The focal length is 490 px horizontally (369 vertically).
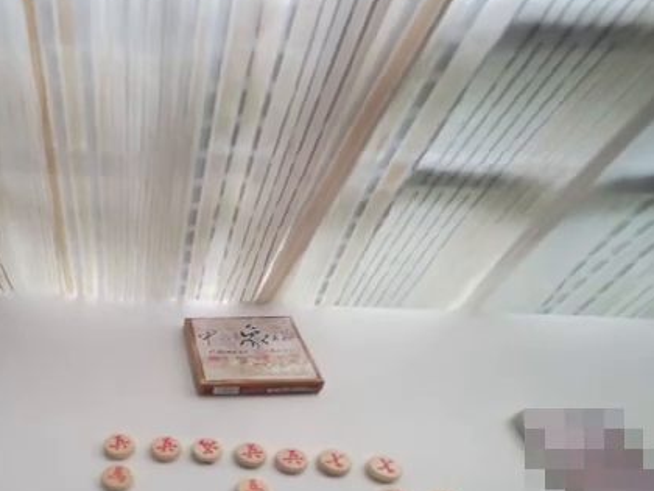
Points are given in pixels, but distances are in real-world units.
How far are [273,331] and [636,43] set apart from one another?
37.4cm

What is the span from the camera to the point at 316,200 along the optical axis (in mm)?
494

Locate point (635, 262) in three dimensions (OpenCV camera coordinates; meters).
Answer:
(0.318, 0.042, 0.745)

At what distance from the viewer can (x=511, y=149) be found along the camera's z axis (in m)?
0.568

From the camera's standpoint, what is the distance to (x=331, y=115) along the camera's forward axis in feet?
1.419

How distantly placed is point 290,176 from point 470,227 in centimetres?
24.3

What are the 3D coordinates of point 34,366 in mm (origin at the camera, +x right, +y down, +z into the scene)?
(-330, 178, 485)

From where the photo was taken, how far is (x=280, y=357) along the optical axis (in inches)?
18.85

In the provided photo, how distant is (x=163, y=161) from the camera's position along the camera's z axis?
0.426 meters

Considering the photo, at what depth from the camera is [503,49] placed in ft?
1.596

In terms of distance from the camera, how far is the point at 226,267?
54.9cm

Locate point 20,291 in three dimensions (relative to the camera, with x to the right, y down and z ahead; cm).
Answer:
(-34.9, 5.7, 50.1)

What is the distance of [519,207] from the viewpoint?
0.621 m

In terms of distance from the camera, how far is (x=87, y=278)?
50.9 centimetres
